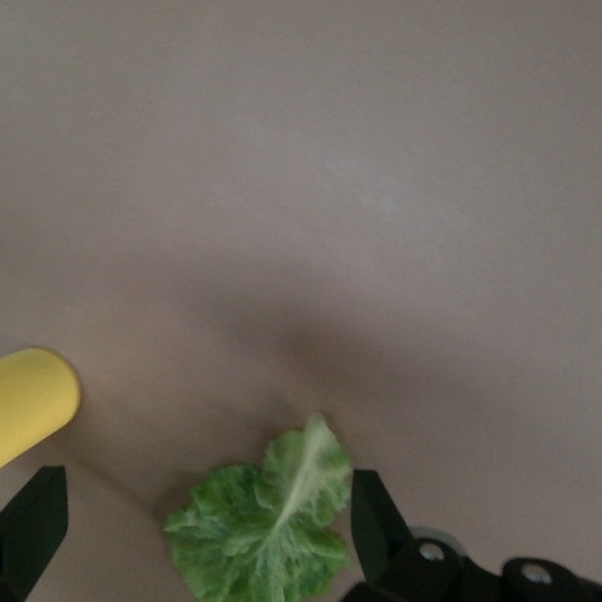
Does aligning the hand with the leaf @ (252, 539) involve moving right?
Yes.
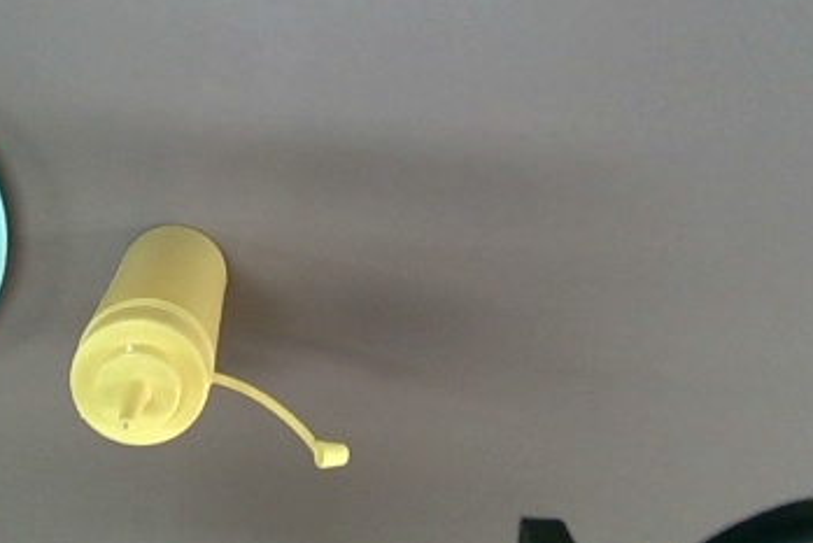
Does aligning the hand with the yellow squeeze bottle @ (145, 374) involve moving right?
No.
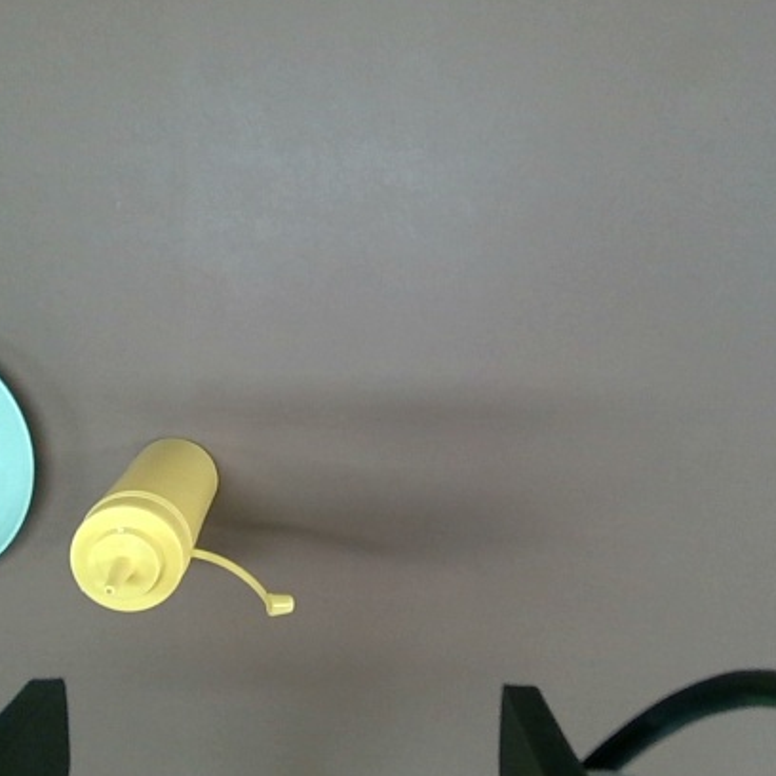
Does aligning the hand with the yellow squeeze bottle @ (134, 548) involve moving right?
No.
